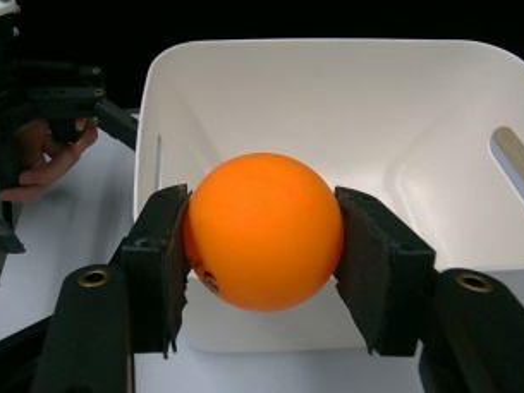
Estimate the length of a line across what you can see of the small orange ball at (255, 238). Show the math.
Physical size ≈ 3.6 cm
Edges: (208, 287), (318, 176)
Size in pixels = √((318 − 208)² + (287 − 176)²) = 156 px
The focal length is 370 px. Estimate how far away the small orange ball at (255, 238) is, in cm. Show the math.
Distance = focal length × physical size ÷ size in pixels = 370 × 3.6 ÷ 156 = 8.5 cm
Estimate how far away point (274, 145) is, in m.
0.344
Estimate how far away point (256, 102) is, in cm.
30.2
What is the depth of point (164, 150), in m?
0.266
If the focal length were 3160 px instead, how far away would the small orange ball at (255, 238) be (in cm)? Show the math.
Distance = focal length × physical size ÷ size in pixels = 3160 × 3.6 ÷ 156 = 72.9 cm
